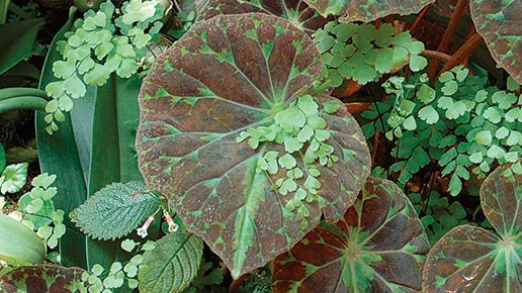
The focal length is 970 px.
**So how long's the serrated green leaf located at x=115, y=210?
1. 10.2 cm
2. 5.0 cm**
2

**How broad is the serrated green leaf located at x=115, y=210?
1. 3.1 cm
2. 6.8 cm
3. 32.5 cm
4. 14.9 cm**
1

**Let me know the depth of the serrated green leaf located at x=115, y=210.
1. 38.9 cm
2. 56.6 cm
3. 82.3 cm**
2

